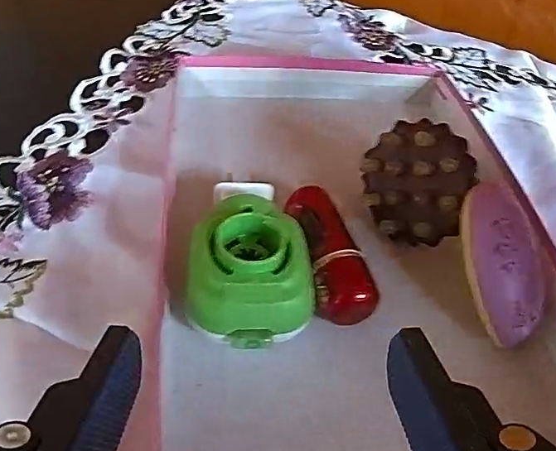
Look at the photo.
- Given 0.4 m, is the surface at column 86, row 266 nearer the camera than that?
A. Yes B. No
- A
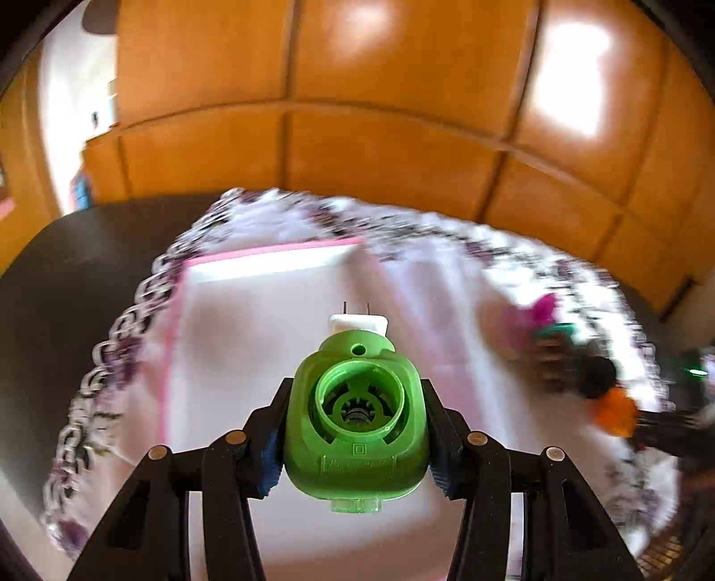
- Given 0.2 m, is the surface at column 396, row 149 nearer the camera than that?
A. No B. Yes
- A
